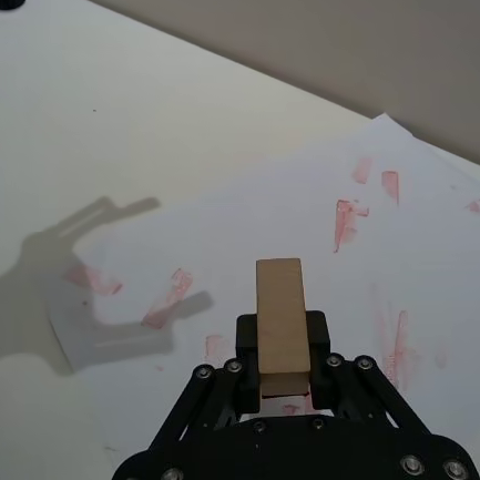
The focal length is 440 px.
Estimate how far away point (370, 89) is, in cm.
38.0
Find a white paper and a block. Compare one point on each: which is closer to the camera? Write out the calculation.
White paper: at (446, 266), depth ≈ 27.9 cm
Block: at (284, 349), depth ≈ 15.2 cm
Depths: 15.2 < 27.9
Closer: block
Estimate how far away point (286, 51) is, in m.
0.406
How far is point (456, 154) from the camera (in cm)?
37.0
